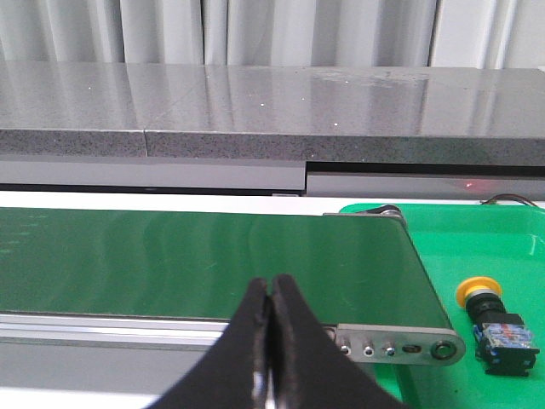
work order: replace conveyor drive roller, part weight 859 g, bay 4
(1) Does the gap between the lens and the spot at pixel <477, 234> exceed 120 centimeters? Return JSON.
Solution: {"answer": false}
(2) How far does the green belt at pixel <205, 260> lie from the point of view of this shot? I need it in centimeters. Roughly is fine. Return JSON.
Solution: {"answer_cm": 34}
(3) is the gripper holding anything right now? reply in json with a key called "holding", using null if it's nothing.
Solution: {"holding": null}
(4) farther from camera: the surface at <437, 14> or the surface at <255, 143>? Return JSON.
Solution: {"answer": "surface at <437, 14>"}
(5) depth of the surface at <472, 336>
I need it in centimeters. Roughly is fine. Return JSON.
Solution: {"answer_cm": 36}
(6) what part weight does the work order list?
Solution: the work order lists a part weight of 859 g.
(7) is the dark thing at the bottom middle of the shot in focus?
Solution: no, it's blurry while the scene behind it looks fairly sharp.
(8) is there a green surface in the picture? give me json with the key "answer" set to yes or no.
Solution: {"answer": "yes"}
